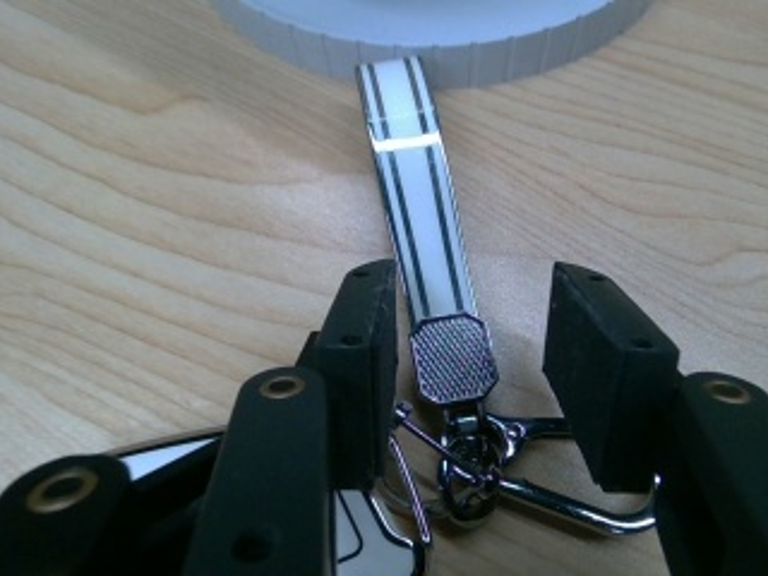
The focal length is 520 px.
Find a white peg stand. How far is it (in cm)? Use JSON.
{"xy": [483, 42], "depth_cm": 13.7}
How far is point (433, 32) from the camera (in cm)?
13.9
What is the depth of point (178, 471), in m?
0.064
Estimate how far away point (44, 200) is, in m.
0.136
